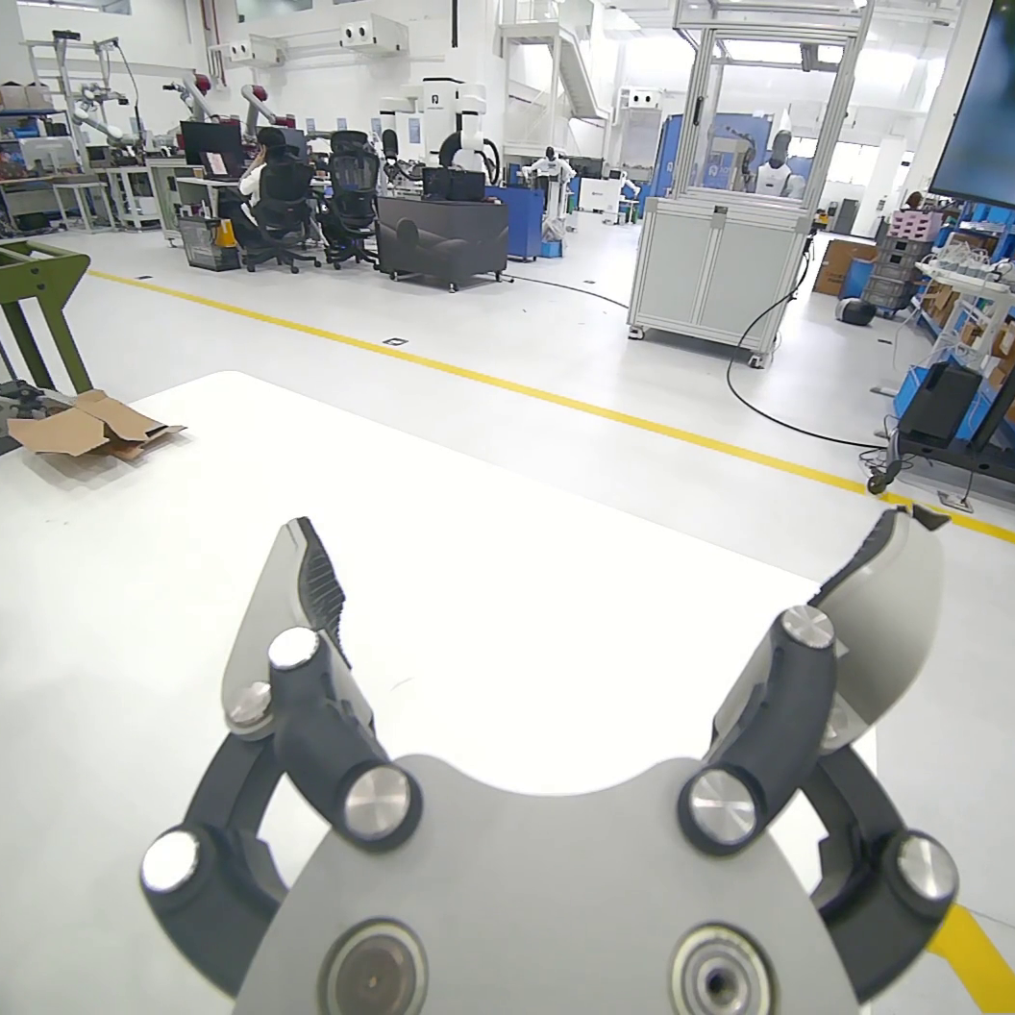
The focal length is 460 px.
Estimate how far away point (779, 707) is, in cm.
7.1
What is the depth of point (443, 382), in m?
2.22
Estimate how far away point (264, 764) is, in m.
0.08
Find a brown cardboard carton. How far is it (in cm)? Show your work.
Position in the image: (835, 262)
Edge pixels: (836, 295), (853, 241)
Size in pixels = √((853 - 836)² + (295 - 241)²) = 57 px
Actual size ≈ 58.9 cm
Distance = focal length × actual size / size in pixels = 460 × 58.9 / 57 = 475.3 cm
